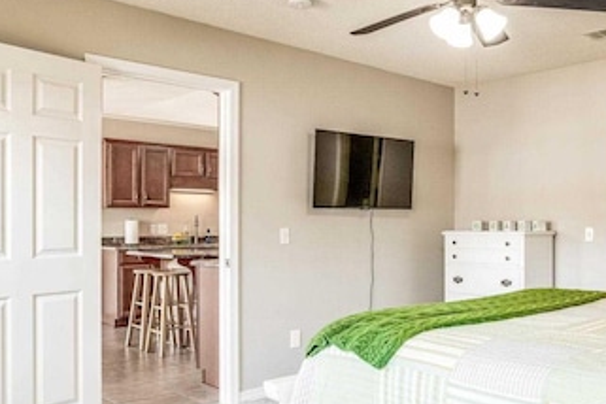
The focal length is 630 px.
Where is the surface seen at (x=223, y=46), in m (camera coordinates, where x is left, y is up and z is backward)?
(0.48, 1.00, -4.29)

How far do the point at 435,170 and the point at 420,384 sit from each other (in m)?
3.87

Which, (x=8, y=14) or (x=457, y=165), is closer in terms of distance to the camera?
(x=8, y=14)

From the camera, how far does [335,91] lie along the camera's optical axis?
481 cm

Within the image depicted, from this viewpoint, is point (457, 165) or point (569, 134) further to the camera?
point (457, 165)

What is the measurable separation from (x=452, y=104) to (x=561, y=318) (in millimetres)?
3602

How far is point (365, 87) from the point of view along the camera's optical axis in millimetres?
4989

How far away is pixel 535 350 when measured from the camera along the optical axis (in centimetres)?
170

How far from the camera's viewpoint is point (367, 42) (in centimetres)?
439

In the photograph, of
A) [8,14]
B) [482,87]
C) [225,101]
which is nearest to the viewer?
[8,14]

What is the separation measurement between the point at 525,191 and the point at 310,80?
6.52ft

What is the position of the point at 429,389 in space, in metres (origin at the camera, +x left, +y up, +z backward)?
(-0.37, -0.55, -1.75)

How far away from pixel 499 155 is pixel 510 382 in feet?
13.0

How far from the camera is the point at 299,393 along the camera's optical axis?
2105mm

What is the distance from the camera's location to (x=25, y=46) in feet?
11.8

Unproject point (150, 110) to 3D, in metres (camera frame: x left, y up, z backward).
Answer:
(1.71, 1.05, -7.81)

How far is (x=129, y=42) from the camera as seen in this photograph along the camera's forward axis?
392 centimetres

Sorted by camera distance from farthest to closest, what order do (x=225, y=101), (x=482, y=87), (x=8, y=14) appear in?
(x=482, y=87), (x=225, y=101), (x=8, y=14)

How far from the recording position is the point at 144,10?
3976 millimetres

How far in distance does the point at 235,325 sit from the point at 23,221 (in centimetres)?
144

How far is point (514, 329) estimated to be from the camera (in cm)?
204

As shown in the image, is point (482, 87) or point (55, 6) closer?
point (55, 6)

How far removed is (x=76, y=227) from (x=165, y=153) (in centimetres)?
495
